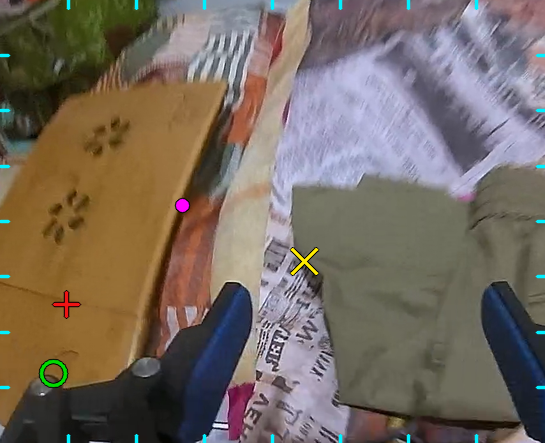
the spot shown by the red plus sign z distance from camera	14.3 in
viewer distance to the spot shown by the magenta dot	16.7 in
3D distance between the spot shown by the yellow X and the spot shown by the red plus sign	10.3 in
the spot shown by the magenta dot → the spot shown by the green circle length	9.1 in
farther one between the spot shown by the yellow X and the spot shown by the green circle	the spot shown by the green circle
